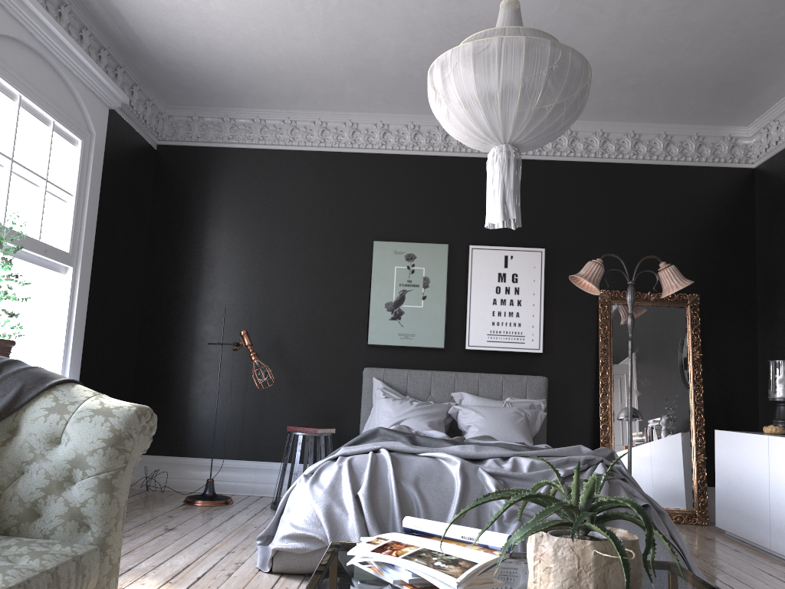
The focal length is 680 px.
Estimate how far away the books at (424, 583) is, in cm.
175.7
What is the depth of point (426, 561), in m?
1.77
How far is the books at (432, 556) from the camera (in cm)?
178.6
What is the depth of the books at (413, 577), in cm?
177.2
